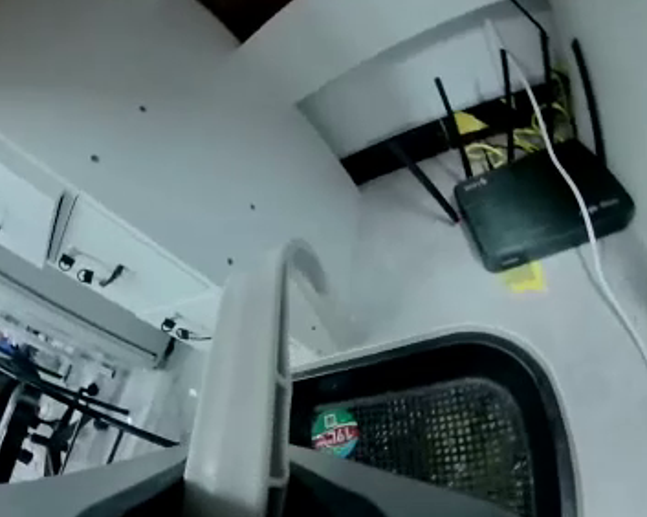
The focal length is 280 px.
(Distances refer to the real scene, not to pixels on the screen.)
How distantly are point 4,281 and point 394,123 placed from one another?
1025 mm

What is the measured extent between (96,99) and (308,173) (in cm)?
37.0

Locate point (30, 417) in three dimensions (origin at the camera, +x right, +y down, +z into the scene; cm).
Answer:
(-51.7, 28.2, 26.3)

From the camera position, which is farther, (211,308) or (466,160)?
(466,160)

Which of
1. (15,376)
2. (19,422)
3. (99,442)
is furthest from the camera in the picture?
(99,442)

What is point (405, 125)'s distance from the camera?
61.5 centimetres

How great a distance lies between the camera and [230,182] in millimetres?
346

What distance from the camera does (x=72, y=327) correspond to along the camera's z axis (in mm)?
539

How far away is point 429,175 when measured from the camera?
2.083ft

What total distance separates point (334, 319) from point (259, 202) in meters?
0.23

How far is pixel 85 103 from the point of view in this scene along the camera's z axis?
0.652 ft

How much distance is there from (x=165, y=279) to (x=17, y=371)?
0.61m

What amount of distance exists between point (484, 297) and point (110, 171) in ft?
1.67

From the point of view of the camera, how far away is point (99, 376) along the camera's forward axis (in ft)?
3.45

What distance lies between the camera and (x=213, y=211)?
31.0cm

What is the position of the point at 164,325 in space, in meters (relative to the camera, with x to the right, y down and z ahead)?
(-0.249, 0.103, 0.378)

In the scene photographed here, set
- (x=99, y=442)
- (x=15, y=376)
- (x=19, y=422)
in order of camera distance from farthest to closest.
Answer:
(x=99, y=442) > (x=15, y=376) > (x=19, y=422)

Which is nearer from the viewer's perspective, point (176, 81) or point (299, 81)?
point (176, 81)

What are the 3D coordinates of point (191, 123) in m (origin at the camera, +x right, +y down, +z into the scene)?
(-0.156, -0.178, 0.314)

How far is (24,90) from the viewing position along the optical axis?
0.15m

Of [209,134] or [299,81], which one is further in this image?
[299,81]

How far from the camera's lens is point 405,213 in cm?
60.6

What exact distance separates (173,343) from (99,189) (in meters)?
0.77
